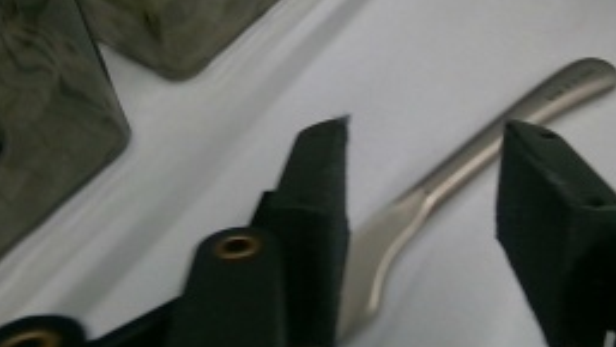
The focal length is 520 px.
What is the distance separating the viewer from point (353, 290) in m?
0.149

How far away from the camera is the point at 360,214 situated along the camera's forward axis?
0.165 metres

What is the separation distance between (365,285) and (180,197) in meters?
0.064

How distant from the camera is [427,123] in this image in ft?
0.604

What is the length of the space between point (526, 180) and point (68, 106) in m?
0.121

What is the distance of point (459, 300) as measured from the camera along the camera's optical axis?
14.8 cm

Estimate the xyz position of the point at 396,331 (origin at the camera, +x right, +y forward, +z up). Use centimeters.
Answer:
(2.5, 14.4, -4.3)

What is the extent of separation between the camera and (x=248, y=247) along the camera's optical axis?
7.3cm

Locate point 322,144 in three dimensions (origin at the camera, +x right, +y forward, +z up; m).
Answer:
(0.003, 0.094, 0.005)

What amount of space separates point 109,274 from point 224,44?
0.092 m

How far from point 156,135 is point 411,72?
9.5 cm

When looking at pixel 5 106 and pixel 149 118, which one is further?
pixel 149 118

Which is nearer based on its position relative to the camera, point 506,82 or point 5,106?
point 5,106

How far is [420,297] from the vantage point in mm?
149

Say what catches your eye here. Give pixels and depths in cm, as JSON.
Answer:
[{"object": "knife", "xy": [447, 185], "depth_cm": 16.9}]

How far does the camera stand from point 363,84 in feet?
0.639

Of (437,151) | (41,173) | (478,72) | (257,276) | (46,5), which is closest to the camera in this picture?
(257,276)

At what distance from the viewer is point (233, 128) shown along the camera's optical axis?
7.27 inches
